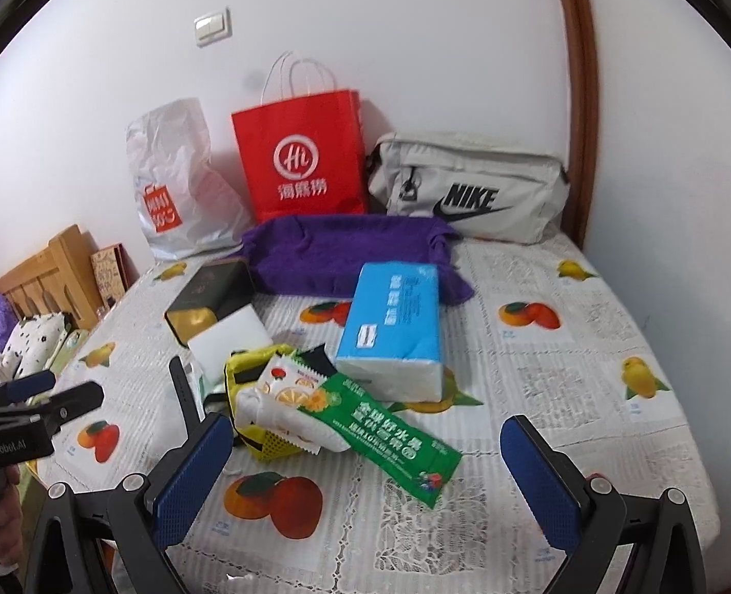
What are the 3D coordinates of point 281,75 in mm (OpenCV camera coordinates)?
(-181, -486, 548)

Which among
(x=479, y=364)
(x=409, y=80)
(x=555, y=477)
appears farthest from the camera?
(x=409, y=80)

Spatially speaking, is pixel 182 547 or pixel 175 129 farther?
pixel 175 129

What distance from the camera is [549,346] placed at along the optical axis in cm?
31.1

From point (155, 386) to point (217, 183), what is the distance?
0.420 metres

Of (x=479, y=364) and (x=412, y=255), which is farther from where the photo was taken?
(x=412, y=255)

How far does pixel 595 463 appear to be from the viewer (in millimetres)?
187

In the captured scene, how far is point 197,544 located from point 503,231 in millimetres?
604

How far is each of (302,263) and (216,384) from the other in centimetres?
27.4

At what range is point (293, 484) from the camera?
0.215 metres

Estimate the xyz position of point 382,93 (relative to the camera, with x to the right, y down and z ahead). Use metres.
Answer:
(0.034, -0.434, 0.570)

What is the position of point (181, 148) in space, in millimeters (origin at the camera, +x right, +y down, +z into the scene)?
(-338, -285, 469)

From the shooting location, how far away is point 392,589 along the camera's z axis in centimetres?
13.9

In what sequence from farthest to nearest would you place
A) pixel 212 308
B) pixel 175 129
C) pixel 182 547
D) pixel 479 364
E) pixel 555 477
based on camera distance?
pixel 175 129 > pixel 212 308 > pixel 479 364 > pixel 182 547 > pixel 555 477

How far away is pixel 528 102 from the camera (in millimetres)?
541

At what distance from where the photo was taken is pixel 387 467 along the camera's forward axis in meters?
0.202

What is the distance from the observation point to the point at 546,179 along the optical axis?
47.5cm

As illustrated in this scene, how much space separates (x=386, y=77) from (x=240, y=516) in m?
0.744

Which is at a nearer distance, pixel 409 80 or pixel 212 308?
pixel 212 308

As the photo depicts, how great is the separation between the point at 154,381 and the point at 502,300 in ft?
1.492

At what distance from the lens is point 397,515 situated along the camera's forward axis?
188 millimetres

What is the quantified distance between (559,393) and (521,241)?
0.343m

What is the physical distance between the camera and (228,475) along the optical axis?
0.221 m
